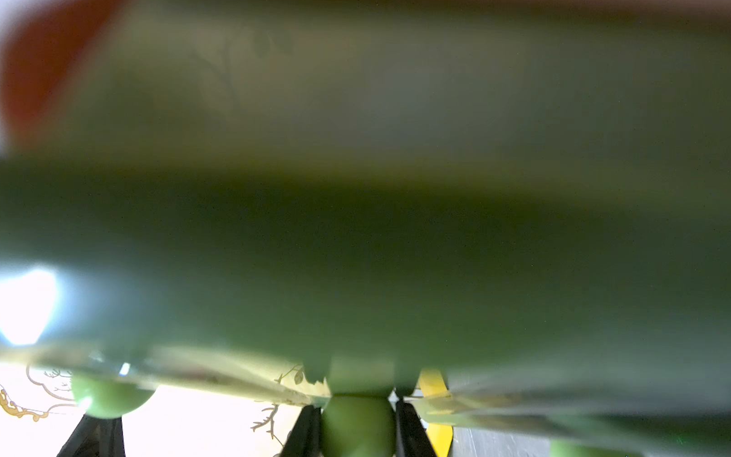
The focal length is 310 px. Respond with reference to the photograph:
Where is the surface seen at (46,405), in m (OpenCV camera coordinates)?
(-0.564, 0.290, 0.497)

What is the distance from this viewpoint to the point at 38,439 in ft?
1.619

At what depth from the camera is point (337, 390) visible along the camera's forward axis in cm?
8.7

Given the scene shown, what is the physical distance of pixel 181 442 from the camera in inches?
19.51

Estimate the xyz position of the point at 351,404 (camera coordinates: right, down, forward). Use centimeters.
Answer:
(-0.4, 4.7, 8.5)

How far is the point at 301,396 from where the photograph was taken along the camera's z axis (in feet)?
0.326

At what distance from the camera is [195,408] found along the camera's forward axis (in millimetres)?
498

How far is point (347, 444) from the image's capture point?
0.080 metres

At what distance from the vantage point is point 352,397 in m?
0.087

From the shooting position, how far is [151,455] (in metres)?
0.493

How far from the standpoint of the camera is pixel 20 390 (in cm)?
49.6
